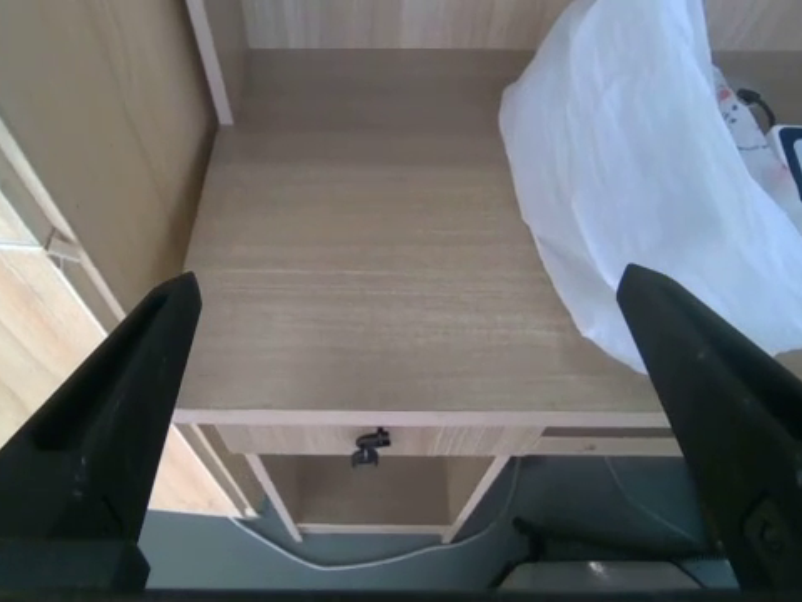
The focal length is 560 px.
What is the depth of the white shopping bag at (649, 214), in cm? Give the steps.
True size ~ 16.5 cm
Opposite edges: (548, 273), (748, 157)
Apparent size = sqrt((748 - 548)**2 + (273 - 157)**2) = 231 px
Depth = focal length * true size / apparent size = 560 * 16.5 / 231 = 40.0 cm
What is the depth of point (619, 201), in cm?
39.5
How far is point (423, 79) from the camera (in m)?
0.643
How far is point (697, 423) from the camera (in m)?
0.101
